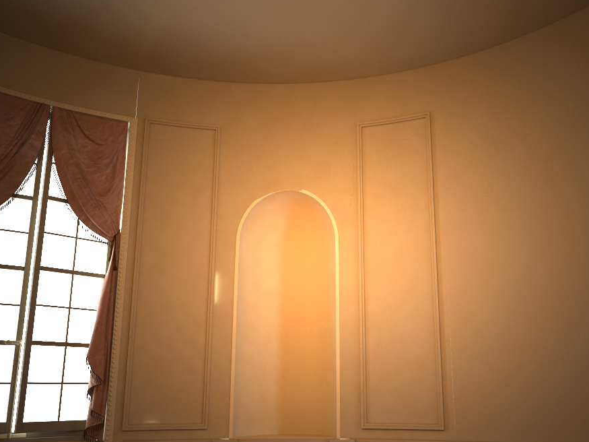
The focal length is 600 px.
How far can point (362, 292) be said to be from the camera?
5298mm

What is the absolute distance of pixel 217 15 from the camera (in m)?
5.00

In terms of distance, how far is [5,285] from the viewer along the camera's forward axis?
509 centimetres

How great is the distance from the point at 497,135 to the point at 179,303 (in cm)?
316

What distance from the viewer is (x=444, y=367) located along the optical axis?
15.9 feet

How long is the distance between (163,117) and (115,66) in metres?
0.64

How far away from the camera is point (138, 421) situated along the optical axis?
5047mm

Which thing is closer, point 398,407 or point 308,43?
point 398,407

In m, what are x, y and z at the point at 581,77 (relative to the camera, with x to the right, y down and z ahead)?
(2.27, -1.13, 4.63)

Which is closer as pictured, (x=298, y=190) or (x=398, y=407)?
(x=398, y=407)

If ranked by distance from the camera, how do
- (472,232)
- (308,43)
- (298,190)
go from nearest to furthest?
(472,232)
(308,43)
(298,190)

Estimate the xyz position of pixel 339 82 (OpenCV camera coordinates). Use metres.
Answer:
(0.45, -1.36, 5.94)

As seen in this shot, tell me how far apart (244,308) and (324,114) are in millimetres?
2029

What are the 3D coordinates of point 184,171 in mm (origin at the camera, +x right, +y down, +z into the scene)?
(-1029, -463, 5726)

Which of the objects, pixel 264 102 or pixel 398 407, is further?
pixel 264 102

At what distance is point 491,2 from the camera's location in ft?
15.5

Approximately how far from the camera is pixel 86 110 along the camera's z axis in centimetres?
557

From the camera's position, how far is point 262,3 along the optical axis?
4831 millimetres

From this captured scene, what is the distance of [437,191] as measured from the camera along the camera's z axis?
5.28 metres

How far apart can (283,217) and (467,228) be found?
1861 mm

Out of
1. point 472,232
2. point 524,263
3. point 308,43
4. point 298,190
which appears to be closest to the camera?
point 524,263

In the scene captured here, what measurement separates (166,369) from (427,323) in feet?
7.51

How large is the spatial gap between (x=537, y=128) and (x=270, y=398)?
3.39m
